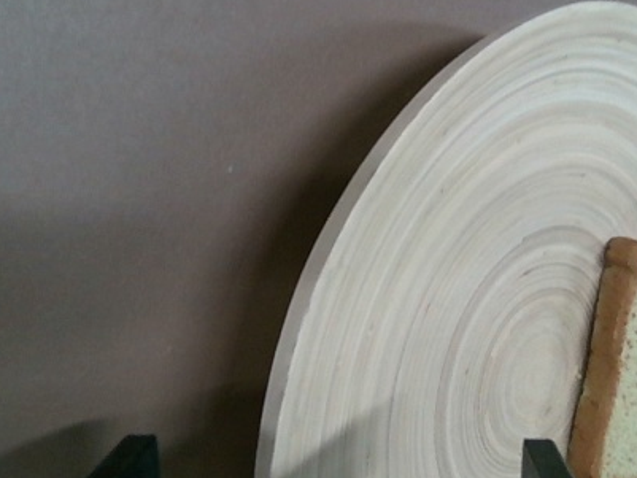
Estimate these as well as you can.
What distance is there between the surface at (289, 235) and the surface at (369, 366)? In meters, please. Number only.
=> 0.047
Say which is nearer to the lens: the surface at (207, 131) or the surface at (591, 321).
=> surface at (207, 131)
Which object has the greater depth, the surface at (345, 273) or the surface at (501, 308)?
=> surface at (501, 308)
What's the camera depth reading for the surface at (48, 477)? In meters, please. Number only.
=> 0.167
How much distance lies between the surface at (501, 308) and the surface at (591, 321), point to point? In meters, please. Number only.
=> 0.067
